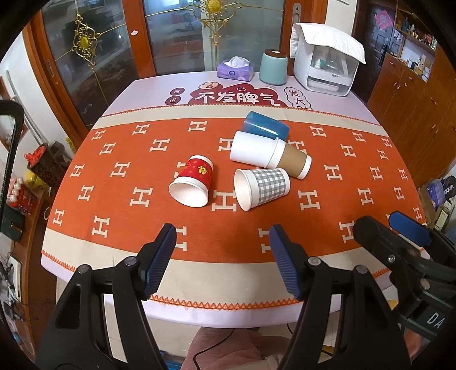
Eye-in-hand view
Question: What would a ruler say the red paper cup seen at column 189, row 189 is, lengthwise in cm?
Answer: 9.9 cm

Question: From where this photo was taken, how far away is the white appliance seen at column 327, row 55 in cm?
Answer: 48.8 cm

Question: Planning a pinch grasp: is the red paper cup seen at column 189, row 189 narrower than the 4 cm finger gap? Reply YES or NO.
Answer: NO

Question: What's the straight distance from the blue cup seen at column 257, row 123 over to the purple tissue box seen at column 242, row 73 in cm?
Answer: 38.1 cm

